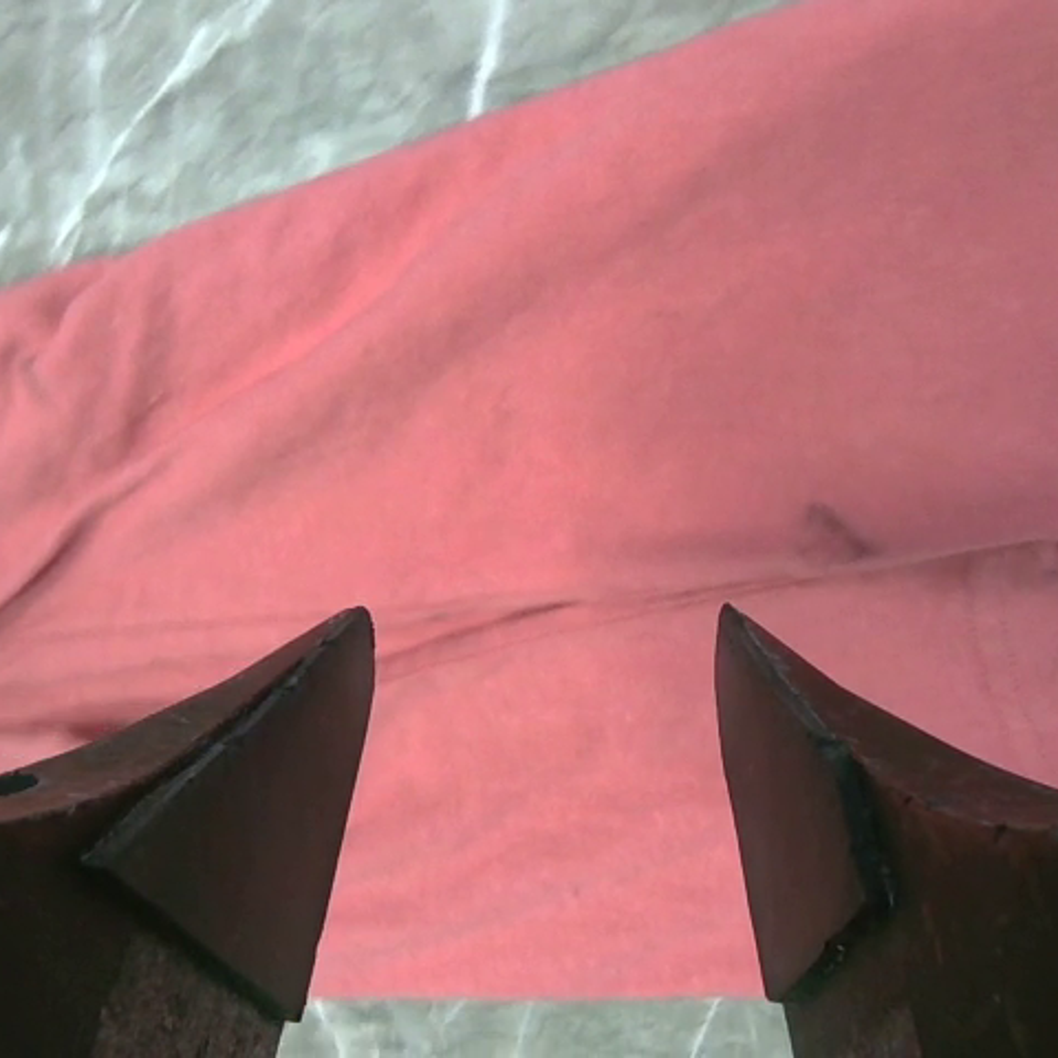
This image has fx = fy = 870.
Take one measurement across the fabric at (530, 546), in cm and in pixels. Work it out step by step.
Physical size ≈ 25.2 cm
Endpoints: (530, 104), (530, 995)
Apparent size = 995 - 104 = 891 px
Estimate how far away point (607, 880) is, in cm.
25.1
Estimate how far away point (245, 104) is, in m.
0.217
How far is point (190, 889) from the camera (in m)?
0.080
